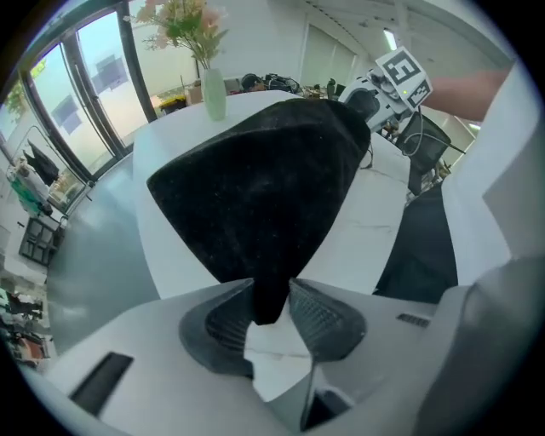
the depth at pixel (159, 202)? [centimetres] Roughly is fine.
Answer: approx. 13 centimetres
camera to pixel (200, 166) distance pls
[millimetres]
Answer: approx. 141 millimetres
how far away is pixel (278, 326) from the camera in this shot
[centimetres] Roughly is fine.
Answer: approx. 9 centimetres
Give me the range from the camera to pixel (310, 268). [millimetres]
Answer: approx. 117 millimetres
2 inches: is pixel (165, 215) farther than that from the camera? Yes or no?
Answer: yes
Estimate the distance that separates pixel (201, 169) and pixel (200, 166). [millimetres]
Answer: approx. 5 millimetres
